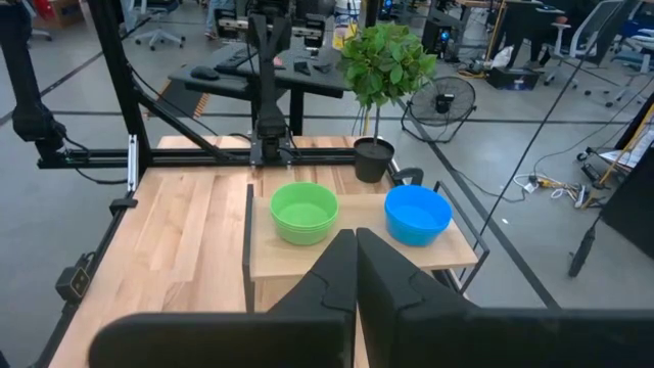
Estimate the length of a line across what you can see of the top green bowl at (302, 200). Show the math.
True size ≈ 11.9 cm
Edges: (271, 205), (337, 205)
Apparent size = 337 - 271 = 66 px
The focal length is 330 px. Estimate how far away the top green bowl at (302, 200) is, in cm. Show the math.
Distance from the camera = focal length * true size / apparent size = 330 * 11.9 / 66 = 59.5 cm
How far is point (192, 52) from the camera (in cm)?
412.3
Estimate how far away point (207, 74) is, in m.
1.340
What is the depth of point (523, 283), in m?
1.764
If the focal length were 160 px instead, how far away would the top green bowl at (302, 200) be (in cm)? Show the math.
Distance from the camera = focal length * true size / apparent size = 160 * 11.9 / 66 = 28.8 cm
